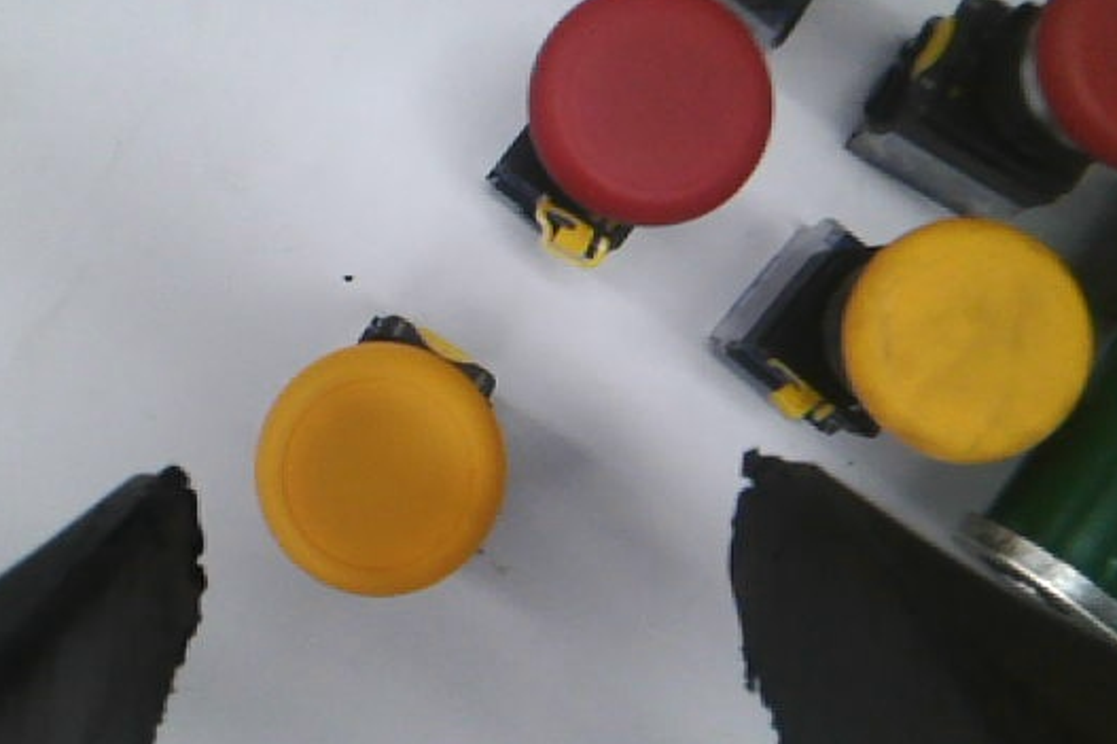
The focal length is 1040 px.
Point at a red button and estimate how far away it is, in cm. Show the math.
Pixel: (653, 90)
Edges: (530, 103), (770, 103)
Span in the image = 770 - 530 = 240 px
Real span: about 3.7 cm
Depth = focal length * real span / span in the image = 1040 * 3.7 / 240 = 16.0 cm
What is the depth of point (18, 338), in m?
0.229
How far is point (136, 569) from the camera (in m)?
0.105
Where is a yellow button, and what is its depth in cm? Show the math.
Pixel: (380, 461)
Edges: (351, 349), (411, 589)
Span in the image = sqrt((411 - 351)^2 + (589 - 349)^2) = 247 px
Real span: about 3.7 cm
Depth = focal length * real span / span in the image = 1040 * 3.7 / 247 = 15.6 cm
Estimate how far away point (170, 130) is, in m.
0.231
